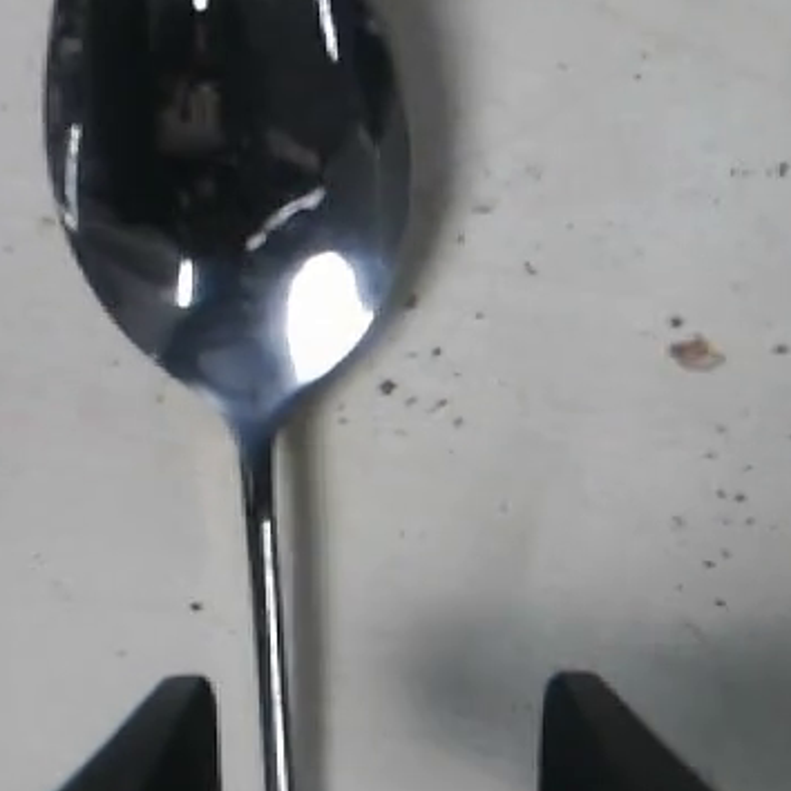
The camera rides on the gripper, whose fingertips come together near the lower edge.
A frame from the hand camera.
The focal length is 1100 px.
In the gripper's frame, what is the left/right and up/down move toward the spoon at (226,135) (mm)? 16 mm left / 64 mm up
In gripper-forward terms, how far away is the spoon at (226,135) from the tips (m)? 0.02 m
